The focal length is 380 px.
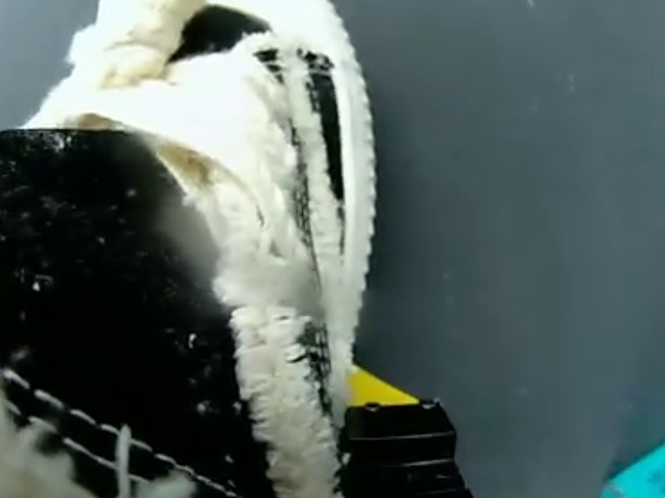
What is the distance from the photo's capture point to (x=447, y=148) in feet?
0.497

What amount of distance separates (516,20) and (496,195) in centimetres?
8.7

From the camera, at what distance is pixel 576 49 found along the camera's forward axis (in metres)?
0.142

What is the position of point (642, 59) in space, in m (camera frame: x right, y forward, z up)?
(0.168, 0.138, 0.100)

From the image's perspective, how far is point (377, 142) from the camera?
153 mm

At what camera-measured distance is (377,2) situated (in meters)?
0.149

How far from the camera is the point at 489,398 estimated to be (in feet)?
0.513

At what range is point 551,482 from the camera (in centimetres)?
15.6

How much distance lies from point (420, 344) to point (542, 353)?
0.059 meters

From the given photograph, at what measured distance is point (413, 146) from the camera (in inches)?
6.01

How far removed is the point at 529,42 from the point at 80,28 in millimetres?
244

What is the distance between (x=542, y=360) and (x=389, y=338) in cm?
7.3

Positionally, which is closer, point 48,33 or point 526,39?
point 526,39

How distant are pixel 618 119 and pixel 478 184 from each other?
87 millimetres

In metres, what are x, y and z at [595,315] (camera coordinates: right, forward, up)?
(0.123, 0.149, -0.033)

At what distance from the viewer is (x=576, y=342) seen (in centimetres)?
15.1

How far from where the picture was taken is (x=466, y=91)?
149mm

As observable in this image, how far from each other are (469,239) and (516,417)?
90 millimetres

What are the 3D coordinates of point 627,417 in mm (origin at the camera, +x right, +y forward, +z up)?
(161, 150, -95)
